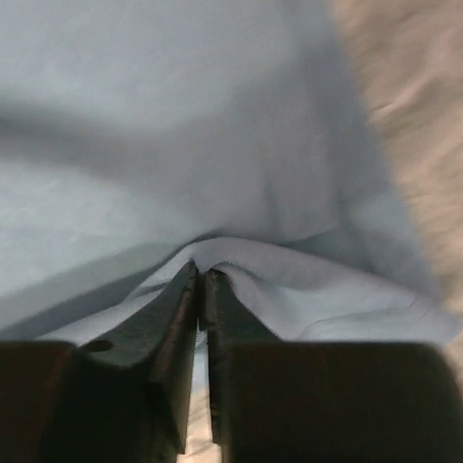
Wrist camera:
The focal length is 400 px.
Relative to my gripper, is the cloth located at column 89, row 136 on the left or the right?
(a) left
(b) right
(a)
Along the gripper's pointing direction, how far is the fingertip plane from the cloth?
(a) 0.8 in
(b) 0.4 in
(c) 1.6 in
(d) 0.2 in
(c)
